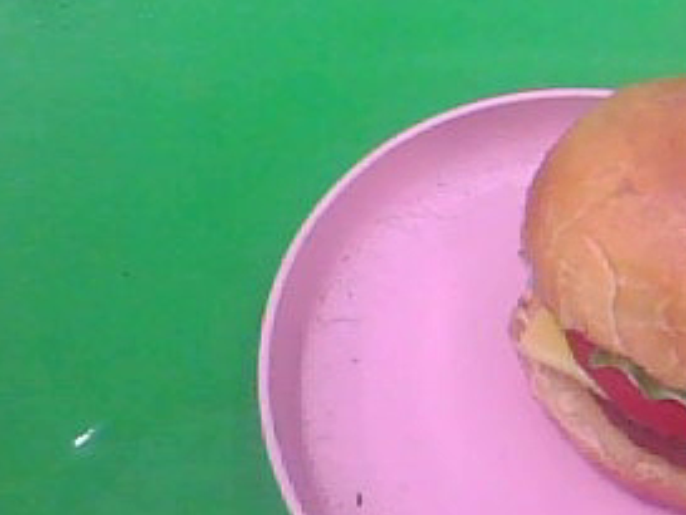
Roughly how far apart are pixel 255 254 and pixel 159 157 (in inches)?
2.31

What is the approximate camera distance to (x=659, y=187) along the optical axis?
0.322 metres

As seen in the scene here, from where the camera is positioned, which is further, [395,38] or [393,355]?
[395,38]

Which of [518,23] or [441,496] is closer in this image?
[441,496]

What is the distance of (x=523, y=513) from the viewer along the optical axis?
37.0 cm

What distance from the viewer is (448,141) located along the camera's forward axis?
0.430 meters

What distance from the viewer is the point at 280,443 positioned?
368 millimetres

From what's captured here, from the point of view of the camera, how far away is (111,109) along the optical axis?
1.552 ft

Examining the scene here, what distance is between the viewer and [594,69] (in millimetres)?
470

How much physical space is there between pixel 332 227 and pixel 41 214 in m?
0.108

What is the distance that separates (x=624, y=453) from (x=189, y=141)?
194mm

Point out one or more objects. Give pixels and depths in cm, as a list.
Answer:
- round pink plate (408,468): 37.9 cm

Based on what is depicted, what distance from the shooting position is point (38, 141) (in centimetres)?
46.5

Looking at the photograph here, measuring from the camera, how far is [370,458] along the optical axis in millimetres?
382

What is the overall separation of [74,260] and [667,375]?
0.206 m

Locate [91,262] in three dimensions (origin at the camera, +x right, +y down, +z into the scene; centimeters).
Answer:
(-8.5, 0.1, 43.2)

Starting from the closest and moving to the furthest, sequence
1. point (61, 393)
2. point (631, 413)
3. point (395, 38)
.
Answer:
point (631, 413), point (61, 393), point (395, 38)

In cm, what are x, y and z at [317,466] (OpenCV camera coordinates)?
(-0.7, 6.0, 38.1)
